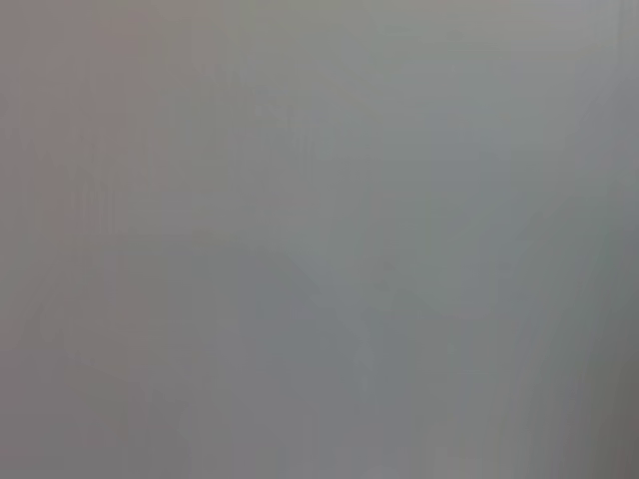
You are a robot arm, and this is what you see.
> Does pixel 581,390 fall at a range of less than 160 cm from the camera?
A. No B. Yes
B
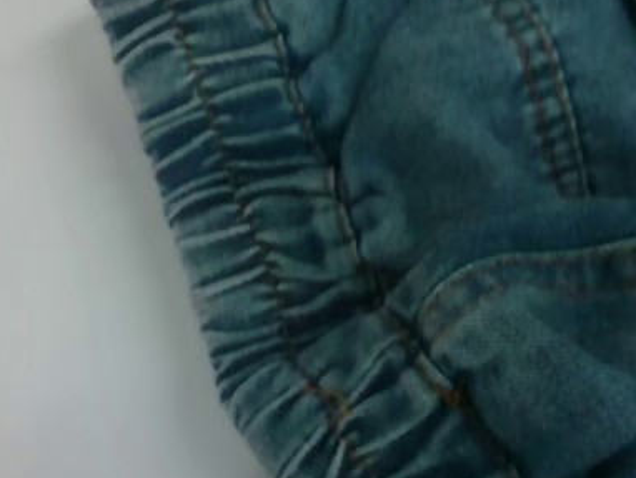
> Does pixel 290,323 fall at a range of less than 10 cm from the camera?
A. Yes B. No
B
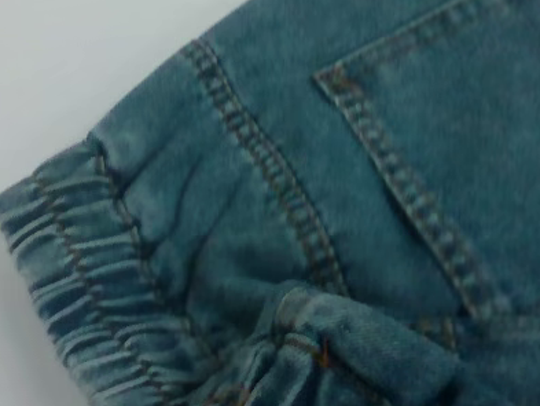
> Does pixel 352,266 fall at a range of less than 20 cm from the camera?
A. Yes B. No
B
